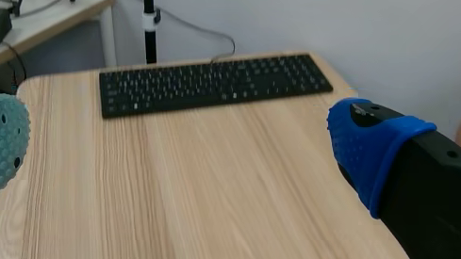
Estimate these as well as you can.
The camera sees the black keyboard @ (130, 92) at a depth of 617 millimeters.
